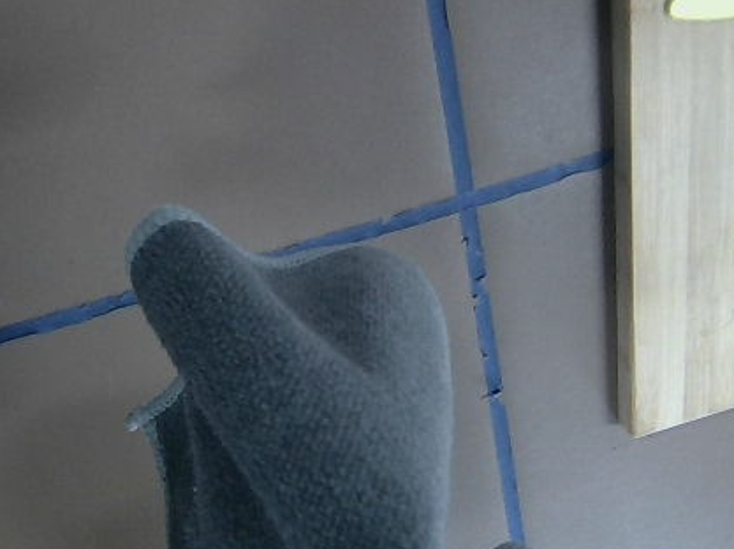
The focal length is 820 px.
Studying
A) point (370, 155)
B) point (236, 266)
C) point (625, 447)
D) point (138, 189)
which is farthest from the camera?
point (625, 447)

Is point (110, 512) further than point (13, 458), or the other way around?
point (110, 512)

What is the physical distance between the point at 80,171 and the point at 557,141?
244 mm

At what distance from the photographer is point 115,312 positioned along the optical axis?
41.2cm

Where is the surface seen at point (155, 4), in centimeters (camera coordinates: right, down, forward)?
(-9.3, -11.9, 36.3)

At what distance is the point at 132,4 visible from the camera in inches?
14.20

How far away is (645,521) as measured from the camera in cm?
57.8

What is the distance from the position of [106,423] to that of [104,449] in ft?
0.056

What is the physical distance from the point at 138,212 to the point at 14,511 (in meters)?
0.186

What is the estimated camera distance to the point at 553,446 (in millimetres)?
527

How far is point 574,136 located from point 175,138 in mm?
210

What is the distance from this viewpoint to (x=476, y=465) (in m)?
0.517

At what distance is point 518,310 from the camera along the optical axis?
47.9 centimetres

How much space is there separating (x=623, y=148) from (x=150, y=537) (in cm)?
34.5

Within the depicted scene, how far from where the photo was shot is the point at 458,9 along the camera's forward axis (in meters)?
0.402

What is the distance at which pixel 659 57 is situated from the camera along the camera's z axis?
422 millimetres

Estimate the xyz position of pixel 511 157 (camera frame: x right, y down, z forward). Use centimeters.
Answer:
(7.6, -6.2, 44.0)

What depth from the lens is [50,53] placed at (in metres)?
0.359

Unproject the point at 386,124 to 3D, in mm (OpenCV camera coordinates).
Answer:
(10, -75, 414)

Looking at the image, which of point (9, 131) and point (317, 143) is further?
point (317, 143)

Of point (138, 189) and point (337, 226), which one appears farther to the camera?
point (337, 226)

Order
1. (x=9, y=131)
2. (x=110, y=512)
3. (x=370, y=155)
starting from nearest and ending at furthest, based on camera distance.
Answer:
(x=9, y=131), (x=370, y=155), (x=110, y=512)

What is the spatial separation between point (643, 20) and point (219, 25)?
0.676 ft
